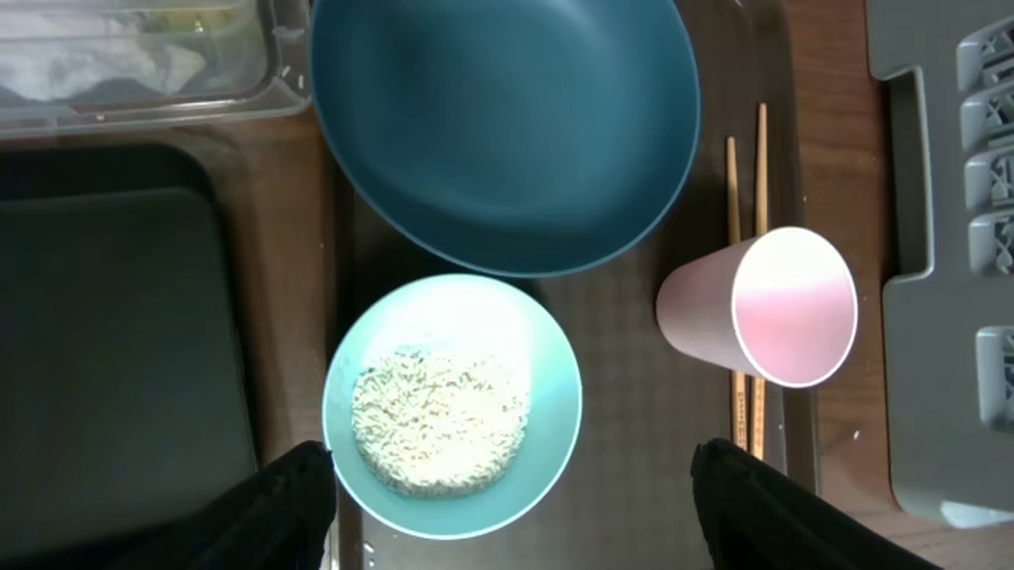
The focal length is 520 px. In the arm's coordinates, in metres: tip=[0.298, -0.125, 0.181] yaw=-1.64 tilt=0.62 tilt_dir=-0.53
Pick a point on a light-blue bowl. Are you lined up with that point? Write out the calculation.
Light-blue bowl: at (452, 311)
Going straight down, the gripper lands at: (402, 382)
Error right in the picture ≈ 0.025 m
Error up in the picture ≈ 0.037 m
Picture right, in the arm's axes = (cos(yaw), sin(yaw)) = (cos(-1.64), sin(-1.64)) = (-0.069, -0.998)
Picture up, in the arm's axes = (-sin(yaw), cos(yaw)) = (0.998, -0.069)
Move = error right * picture right + error up * picture up = 0.025 * (-0.069, -0.998) + 0.037 * (0.998, -0.069) = (0.035, -0.028) m
New position = tip + move = (0.298, -0.125) + (0.035, -0.028) = (0.333, -0.153) m
Length of the move = sqrt(0.035^2 + (-0.028)^2) = 0.045 m
Lined up (within 0.02 m)? 0.045 >= 0.02, so no
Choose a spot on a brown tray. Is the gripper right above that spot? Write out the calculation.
Brown tray: at (613, 520)
Going straight down, the gripper lands at: (402, 382)
Error right in the picture ≈ 0.126 m
Error up in the picture ≈ -0.084 m
Picture right, in the arm's axes = (cos(yaw), sin(yaw)) = (cos(-1.64), sin(-1.64)) = (-0.069, -0.998)
Picture up, in the arm's axes = (-sin(yaw), cos(yaw)) = (0.998, -0.069)
Move = error right * picture right + error up * picture up = 0.126 * (-0.069, -0.998) + (-0.084) * (0.998, -0.069) = (-0.093, -0.120) m
New position = tip + move = (0.298, -0.125) + (-0.093, -0.120) = (0.205, -0.245) m
Length of the move = sqrt((-0.093)^2 + (-0.120)^2) = 0.152 m
Lined up (within 0.02 m)? 0.152 >= 0.02, so no
